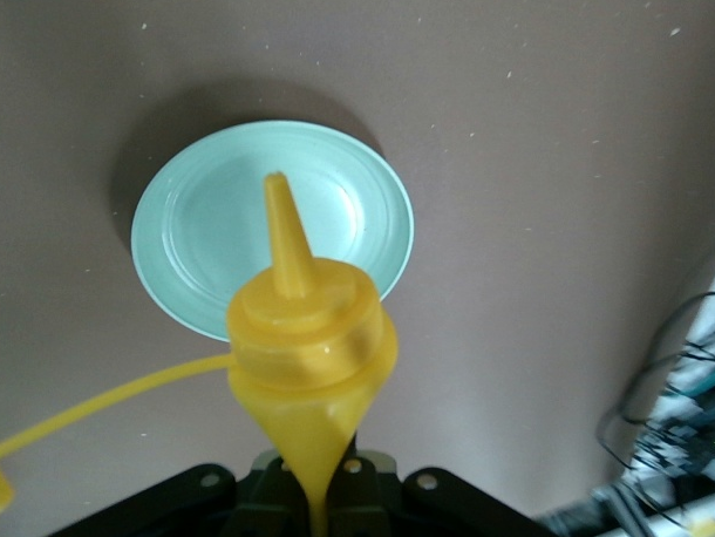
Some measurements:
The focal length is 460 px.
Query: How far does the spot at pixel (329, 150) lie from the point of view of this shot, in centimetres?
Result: Approximately 29.8 centimetres.
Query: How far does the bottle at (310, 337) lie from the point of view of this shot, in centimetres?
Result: Approximately 10.5 centimetres.
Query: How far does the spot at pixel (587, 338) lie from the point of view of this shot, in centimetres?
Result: Approximately 55.6 centimetres.
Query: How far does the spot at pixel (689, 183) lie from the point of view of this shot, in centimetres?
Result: Approximately 41.9 centimetres.
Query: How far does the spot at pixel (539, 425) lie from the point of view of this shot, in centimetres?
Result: Approximately 69.1 centimetres.
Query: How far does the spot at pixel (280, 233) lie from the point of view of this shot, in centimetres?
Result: Approximately 10.8 centimetres.
